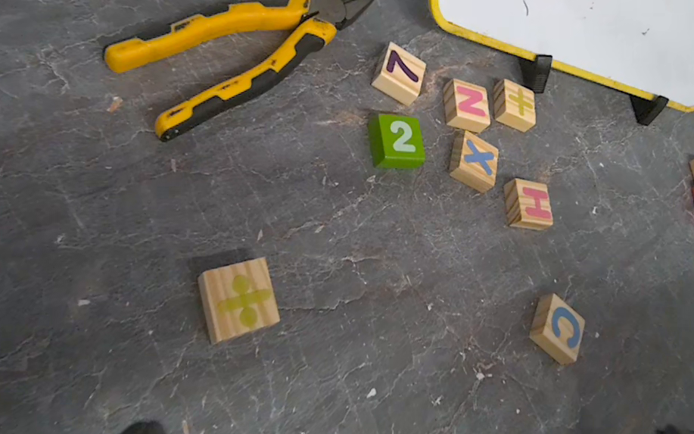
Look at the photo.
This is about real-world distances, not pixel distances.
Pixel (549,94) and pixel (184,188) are 30.9 cm apart.
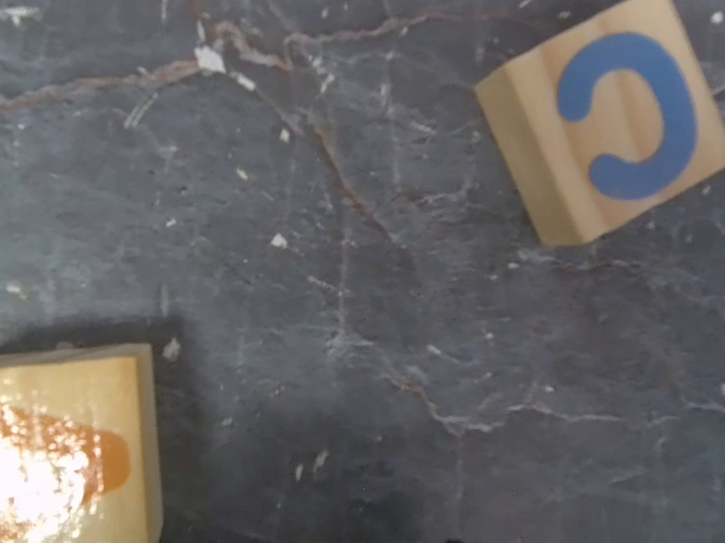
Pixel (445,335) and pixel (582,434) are 3.2 cm apart.
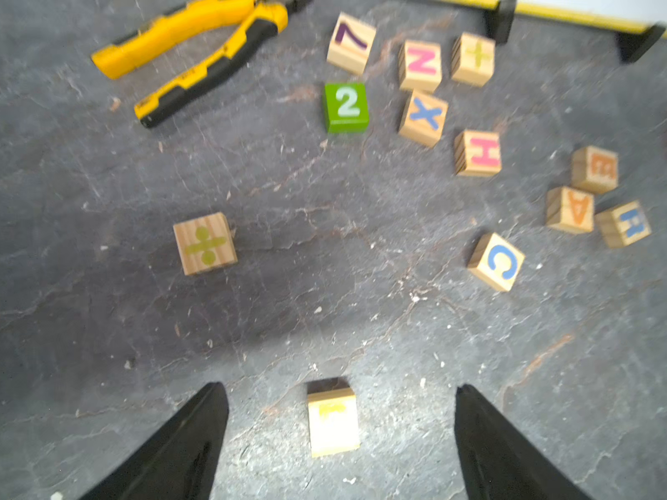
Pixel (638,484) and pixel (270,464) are 28.4 cm apart.
